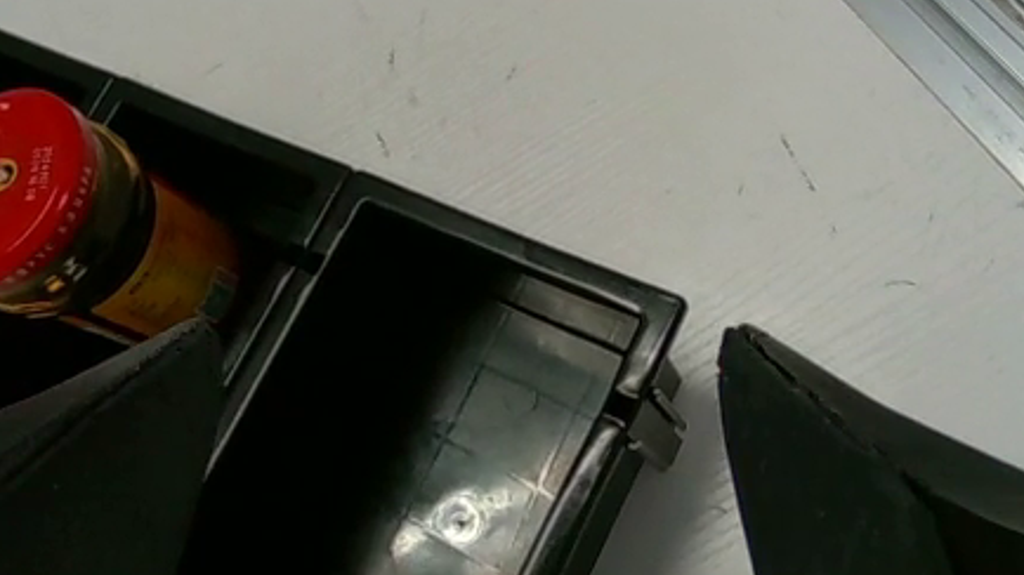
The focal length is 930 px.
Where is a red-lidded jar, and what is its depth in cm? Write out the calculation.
Pixel: (31, 210)
Edges: (11, 309), (121, 144)
Apparent size = √((121 − 11)² + (309 − 144)²) = 198 px
Actual size ≈ 5.9 cm
Distance from the camera = focal length × actual size / apparent size = 930 × 5.9 / 198 = 27.7 cm
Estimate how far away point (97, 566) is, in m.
0.104
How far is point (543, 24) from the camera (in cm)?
40.0
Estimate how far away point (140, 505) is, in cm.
11.6
